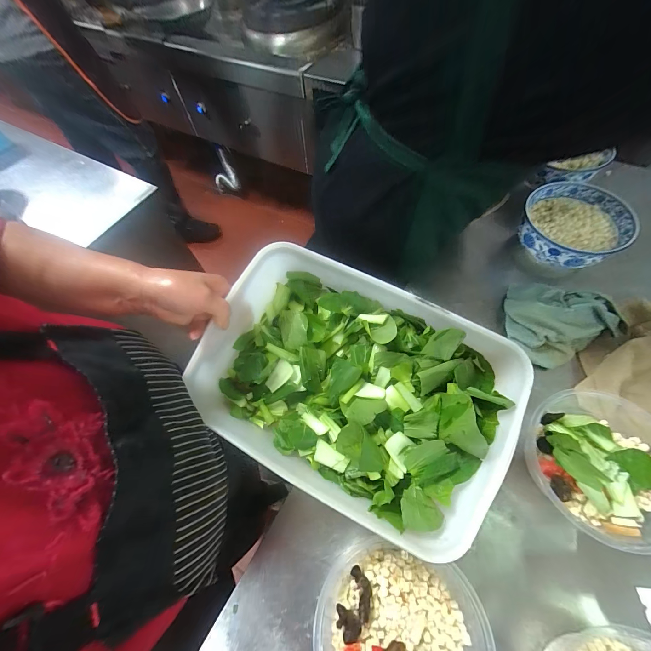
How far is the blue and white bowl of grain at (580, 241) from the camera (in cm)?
54.5
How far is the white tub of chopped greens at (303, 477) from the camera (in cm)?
32.3
